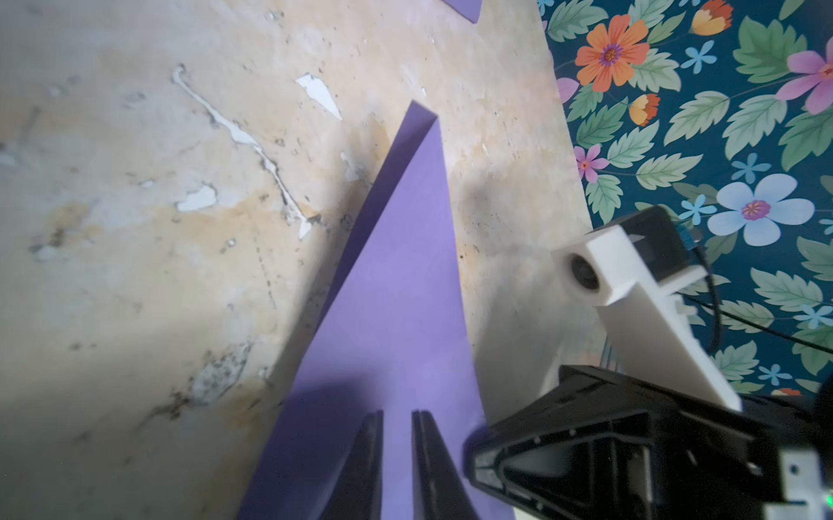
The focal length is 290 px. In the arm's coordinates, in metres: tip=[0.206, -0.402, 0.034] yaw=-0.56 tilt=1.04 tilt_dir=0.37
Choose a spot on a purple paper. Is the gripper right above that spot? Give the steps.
Purple paper: pixel (388, 352)
Going straight down, the gripper lands at: (362, 416)
Offset right in the image ≈ 0.003 m
Offset up in the image ≈ 0.021 m
Image right, in the arm's axes = (cos(yaw), sin(yaw)) = (cos(-0.56), sin(-0.56)) = (0.847, -0.531)
Image up, in the arm's axes = (-sin(yaw), cos(yaw)) = (0.531, 0.847)
Move = offset right × image right + offset up × image up = 0.003 × (0.847, -0.531) + 0.021 × (0.531, 0.847) = (0.014, 0.016) m
Goal = tip + move = (0.206, -0.402) + (0.014, 0.016) = (0.220, -0.386) m
Distance to move = √(0.014² + 0.016²) = 0.021 m
Lined up (within 0.02 m)? 0.021 ≥ 0.02, so no
